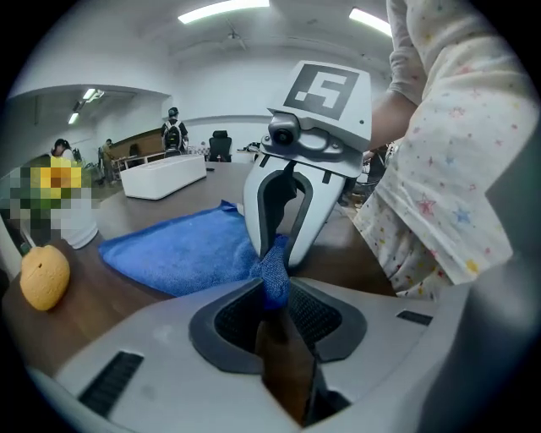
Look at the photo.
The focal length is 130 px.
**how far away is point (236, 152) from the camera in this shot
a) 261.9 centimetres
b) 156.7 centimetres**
a

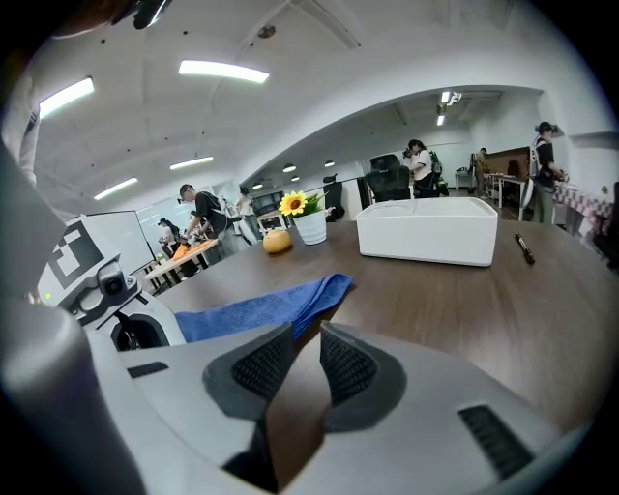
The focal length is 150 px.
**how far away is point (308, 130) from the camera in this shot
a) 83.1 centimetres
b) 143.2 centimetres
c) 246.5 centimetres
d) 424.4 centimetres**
c

